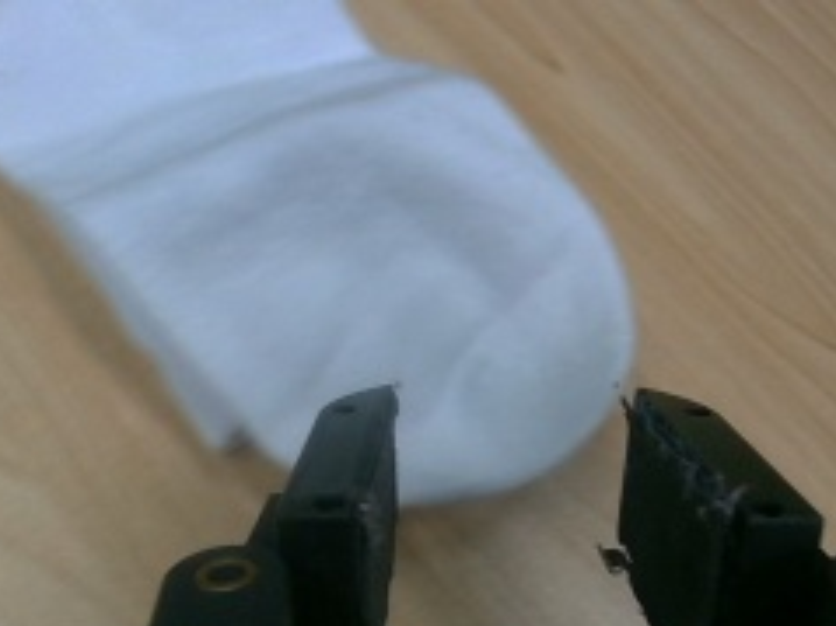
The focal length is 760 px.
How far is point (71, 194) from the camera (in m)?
0.148
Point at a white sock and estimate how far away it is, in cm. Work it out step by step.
Position in the image: (337, 236)
Edges: (117, 307), (410, 68)
Apparent size = √((410 - 117)² + (307 - 68)²) = 378 px
Real size ≈ 8.2 cm
Depth = focal length × real size / apparent size = 760 × 8.2 / 378 = 16.5 cm
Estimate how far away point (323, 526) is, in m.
0.073
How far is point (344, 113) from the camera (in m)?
0.157
